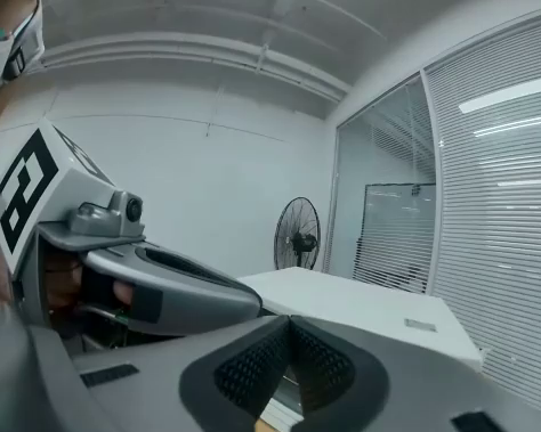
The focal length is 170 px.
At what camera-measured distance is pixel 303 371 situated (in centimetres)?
7.3

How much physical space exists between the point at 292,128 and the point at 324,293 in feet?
6.60

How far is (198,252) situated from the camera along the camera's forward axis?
5.217 ft

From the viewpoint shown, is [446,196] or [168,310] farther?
[446,196]

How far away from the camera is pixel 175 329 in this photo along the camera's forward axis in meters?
0.07

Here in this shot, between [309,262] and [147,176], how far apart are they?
69.14 inches

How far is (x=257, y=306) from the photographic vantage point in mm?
94

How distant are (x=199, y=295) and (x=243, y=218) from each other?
5.424ft

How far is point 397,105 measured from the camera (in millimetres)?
977

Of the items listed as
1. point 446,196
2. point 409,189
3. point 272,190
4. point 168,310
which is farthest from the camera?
point 272,190

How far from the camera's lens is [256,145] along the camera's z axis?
1.80 metres

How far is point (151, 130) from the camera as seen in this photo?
1565 mm

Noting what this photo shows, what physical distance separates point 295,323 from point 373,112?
5.664 ft

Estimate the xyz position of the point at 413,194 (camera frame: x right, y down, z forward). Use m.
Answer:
(0.859, -0.152, 0.840)

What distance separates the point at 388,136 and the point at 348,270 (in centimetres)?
114.4

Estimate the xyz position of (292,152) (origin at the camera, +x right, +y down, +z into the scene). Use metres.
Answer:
(0.239, -0.723, 1.891)

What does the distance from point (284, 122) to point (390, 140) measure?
1.23 metres

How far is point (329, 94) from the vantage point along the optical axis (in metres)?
1.65

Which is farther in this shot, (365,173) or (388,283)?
(365,173)

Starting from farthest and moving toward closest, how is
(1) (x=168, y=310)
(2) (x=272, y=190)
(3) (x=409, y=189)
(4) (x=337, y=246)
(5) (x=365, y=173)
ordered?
(2) (x=272, y=190) > (4) (x=337, y=246) > (5) (x=365, y=173) > (3) (x=409, y=189) > (1) (x=168, y=310)

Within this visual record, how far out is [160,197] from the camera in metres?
1.55

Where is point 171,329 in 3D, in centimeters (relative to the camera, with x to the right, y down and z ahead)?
(-5.1, 5.5, 7.1)

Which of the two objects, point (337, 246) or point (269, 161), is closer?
point (337, 246)
